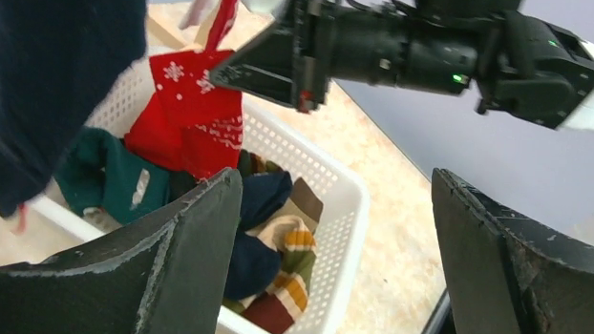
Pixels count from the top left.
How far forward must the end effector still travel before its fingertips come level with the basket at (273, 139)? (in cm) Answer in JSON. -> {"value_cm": 26.3}
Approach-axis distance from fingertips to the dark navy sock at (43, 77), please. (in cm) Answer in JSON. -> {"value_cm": 5.1}
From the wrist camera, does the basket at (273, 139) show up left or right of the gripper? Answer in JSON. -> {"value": "left"}
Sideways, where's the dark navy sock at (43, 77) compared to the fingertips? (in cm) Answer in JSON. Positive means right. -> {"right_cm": -12.9}
